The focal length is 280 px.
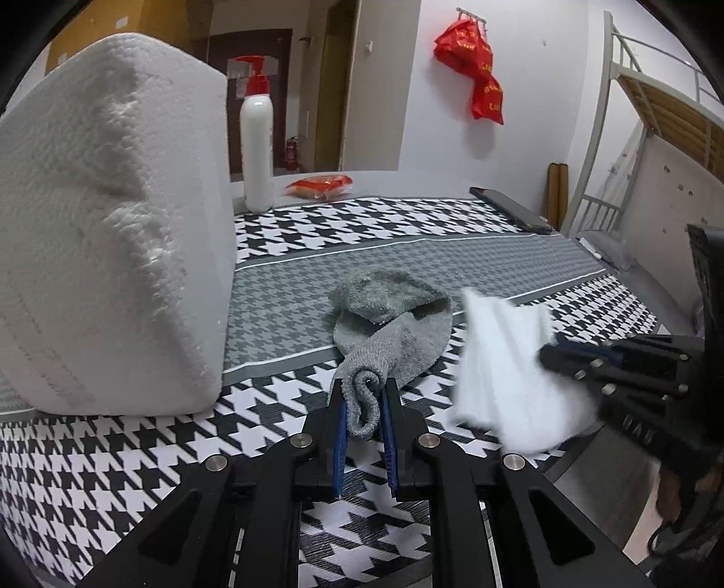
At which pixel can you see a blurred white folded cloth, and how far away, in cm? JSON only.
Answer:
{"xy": [507, 367], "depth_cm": 15.9}

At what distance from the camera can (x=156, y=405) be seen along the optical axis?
10.4cm

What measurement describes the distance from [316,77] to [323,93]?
12.84 inches

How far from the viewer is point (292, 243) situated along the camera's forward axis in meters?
0.253

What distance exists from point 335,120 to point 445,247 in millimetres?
2631

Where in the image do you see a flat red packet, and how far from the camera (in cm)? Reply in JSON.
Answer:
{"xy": [321, 186], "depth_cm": 33.3}

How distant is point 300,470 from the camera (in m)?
0.068

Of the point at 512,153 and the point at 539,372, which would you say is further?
the point at 512,153

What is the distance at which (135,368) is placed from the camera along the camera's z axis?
86 mm

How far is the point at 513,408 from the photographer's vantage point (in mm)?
137

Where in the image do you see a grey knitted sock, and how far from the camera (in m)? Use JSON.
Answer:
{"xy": [392, 324], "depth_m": 0.155}

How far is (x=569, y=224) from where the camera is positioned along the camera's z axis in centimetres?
106.6

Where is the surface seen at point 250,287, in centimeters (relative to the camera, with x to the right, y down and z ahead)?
(-8.7, -2.1, 19.9)

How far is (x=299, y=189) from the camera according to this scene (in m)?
0.345

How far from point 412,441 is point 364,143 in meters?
1.810

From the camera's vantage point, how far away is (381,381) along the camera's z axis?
11.8 cm

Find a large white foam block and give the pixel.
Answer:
(109,226)

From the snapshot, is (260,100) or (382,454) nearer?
(382,454)

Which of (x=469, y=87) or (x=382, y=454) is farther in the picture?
(x=469, y=87)

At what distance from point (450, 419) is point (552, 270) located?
25.2 centimetres

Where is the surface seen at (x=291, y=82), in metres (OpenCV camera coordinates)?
(-0.913, -2.931, 2.502)
